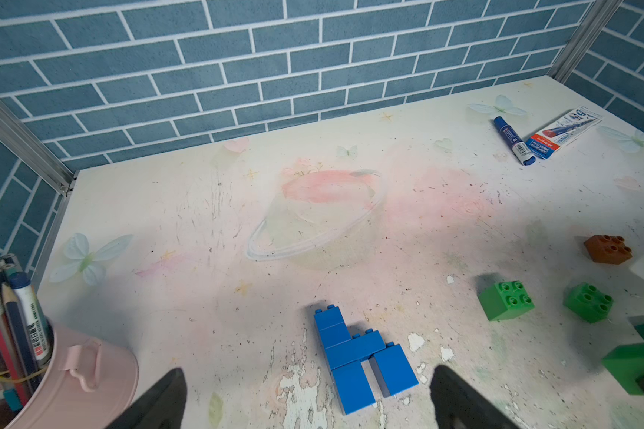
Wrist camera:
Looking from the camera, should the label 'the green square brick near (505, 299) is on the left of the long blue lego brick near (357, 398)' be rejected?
yes

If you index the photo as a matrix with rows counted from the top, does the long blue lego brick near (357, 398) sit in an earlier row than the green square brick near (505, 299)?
no

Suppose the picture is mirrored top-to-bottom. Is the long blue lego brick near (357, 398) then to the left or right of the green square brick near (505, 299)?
left

